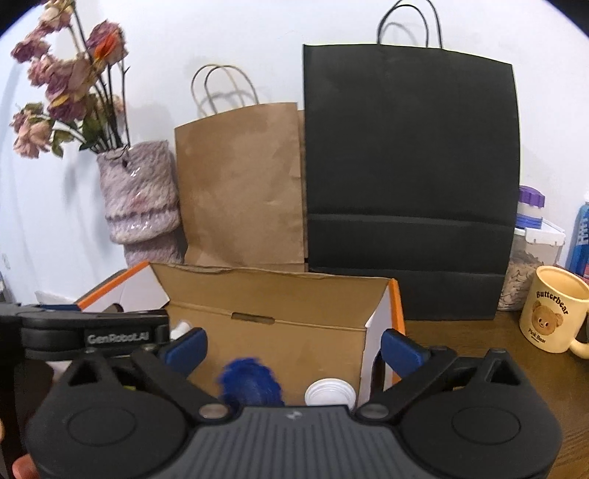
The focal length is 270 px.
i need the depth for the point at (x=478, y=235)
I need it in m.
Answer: 0.27 m
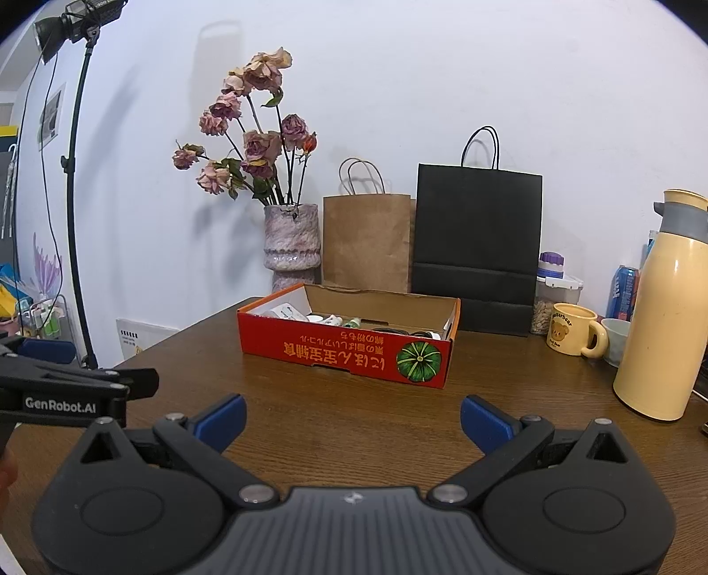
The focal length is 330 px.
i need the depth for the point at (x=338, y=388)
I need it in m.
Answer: 0.43 m
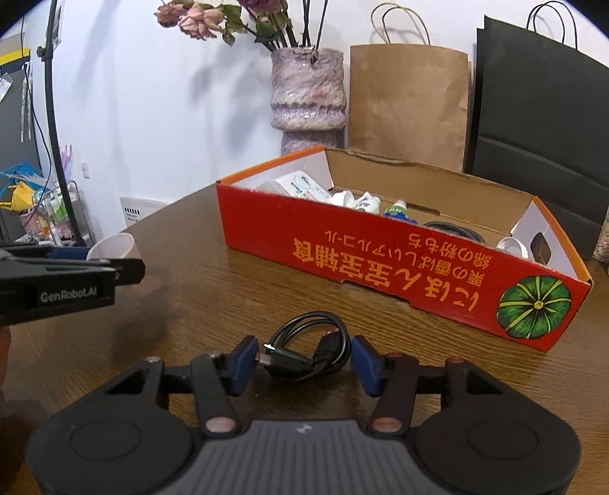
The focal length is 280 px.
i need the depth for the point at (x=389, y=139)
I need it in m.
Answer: 0.42 m
